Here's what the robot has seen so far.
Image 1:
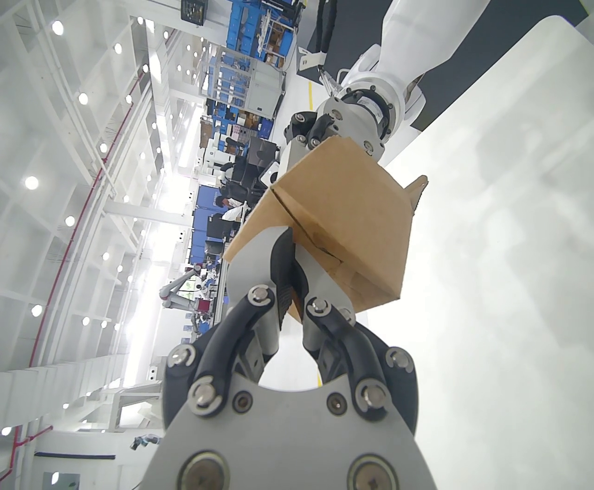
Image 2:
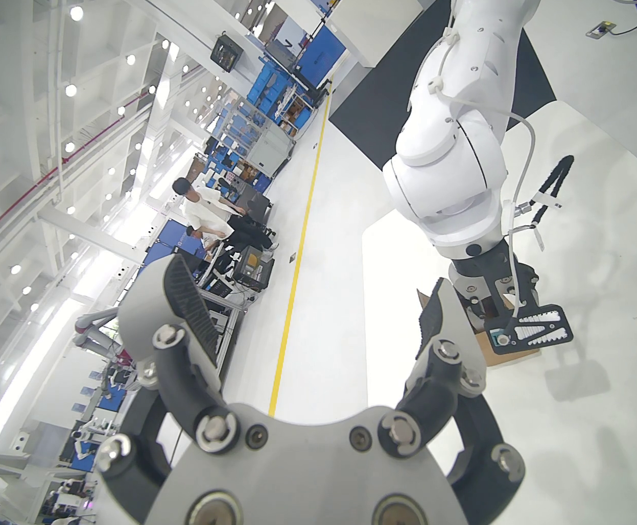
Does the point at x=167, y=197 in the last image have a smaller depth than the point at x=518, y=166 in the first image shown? no
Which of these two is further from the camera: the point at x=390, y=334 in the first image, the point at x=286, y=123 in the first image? the point at x=286, y=123 in the first image
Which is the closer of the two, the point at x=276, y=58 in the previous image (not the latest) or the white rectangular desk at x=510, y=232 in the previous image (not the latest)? the white rectangular desk at x=510, y=232 in the previous image (not the latest)
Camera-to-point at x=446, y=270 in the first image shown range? 442 mm
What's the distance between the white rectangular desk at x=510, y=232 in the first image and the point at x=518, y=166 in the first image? 111 mm
